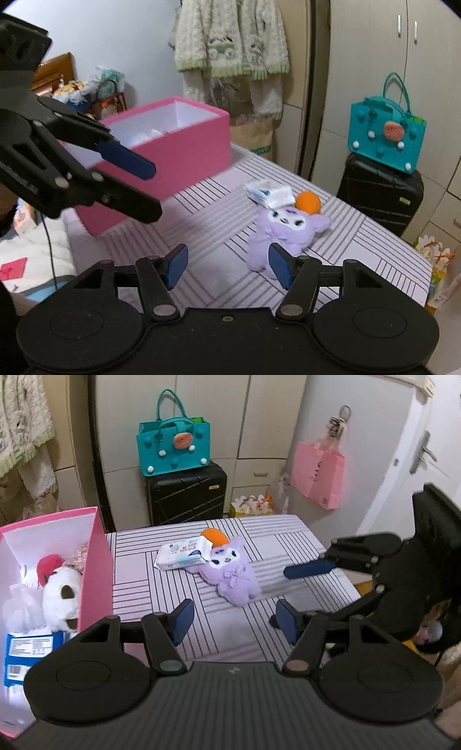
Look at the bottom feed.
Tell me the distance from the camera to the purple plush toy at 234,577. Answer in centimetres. About 30.4 centimetres from the camera.
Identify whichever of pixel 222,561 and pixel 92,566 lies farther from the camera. Pixel 222,561 is further away.
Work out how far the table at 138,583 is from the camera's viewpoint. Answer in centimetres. Estimated at 30.6 centimetres.
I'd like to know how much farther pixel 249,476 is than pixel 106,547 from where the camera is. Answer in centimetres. 94.3 centimetres more distance.
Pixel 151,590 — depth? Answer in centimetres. I'd say 30.2 centimetres.
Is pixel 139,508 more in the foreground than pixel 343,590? no
